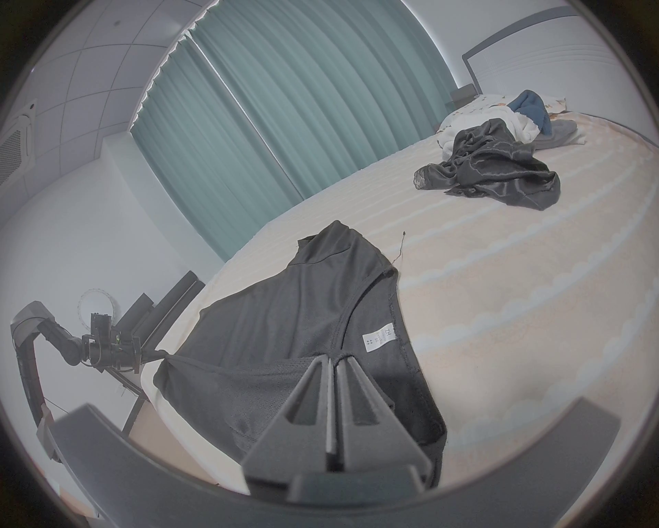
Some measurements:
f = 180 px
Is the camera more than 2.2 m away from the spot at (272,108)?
no
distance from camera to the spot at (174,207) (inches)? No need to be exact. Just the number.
76
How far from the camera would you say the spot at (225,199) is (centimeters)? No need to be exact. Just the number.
185
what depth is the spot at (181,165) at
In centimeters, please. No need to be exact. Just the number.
162
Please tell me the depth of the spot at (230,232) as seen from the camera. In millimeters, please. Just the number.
2139
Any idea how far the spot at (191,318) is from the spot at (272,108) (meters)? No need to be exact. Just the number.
1.70
